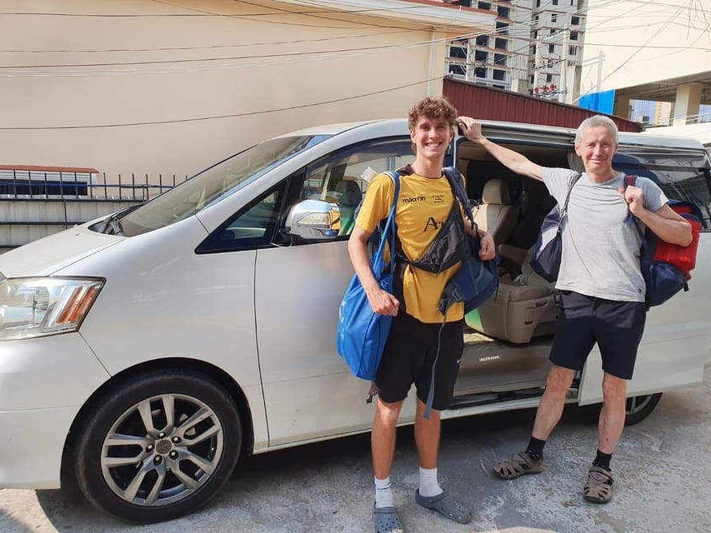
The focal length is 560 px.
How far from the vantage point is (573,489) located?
9.91 feet

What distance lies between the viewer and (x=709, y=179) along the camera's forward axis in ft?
12.3

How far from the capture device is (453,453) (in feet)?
10.9

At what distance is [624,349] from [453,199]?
1213mm

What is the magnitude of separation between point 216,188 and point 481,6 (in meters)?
79.3

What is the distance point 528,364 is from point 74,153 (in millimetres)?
8005

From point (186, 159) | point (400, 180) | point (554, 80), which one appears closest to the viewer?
point (400, 180)

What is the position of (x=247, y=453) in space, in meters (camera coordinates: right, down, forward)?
(-0.57, 0.99, 2.93)

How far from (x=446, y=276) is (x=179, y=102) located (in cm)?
822

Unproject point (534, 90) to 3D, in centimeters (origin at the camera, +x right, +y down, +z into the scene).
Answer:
(1251, -1230, 3879)

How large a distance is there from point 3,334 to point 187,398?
2.52 feet

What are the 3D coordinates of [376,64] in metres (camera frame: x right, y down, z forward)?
(0.40, -3.87, 10.64)

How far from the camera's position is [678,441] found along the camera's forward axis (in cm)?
370

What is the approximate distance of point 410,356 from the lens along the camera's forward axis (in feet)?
7.95

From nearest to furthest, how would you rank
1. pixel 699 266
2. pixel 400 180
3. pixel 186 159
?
1. pixel 400 180
2. pixel 699 266
3. pixel 186 159

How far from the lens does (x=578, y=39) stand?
7377 cm

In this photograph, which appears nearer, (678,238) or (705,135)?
(678,238)

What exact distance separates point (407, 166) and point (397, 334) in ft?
2.43

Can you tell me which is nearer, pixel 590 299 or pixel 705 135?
pixel 590 299

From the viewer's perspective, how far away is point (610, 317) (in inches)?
109

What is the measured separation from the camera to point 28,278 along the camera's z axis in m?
2.28

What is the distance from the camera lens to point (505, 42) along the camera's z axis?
76.2 m
